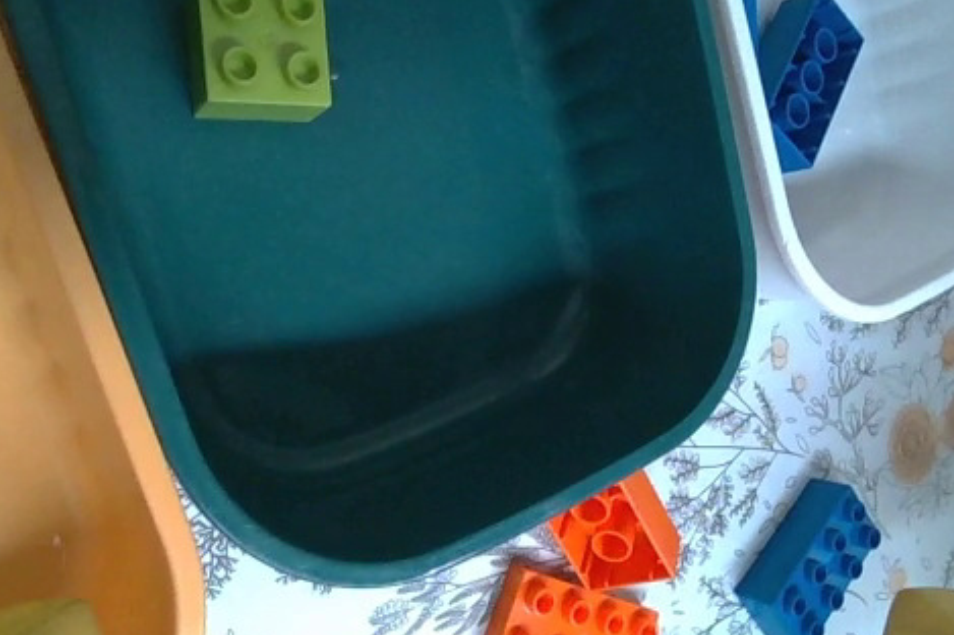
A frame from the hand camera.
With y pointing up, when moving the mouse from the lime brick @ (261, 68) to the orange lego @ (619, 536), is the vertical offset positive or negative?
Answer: negative
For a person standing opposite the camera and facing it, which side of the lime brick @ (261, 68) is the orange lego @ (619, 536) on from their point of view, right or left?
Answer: left
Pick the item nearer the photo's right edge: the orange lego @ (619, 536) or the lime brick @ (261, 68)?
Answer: the orange lego
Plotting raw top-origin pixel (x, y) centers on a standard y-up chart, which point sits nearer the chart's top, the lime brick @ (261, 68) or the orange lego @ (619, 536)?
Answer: the orange lego
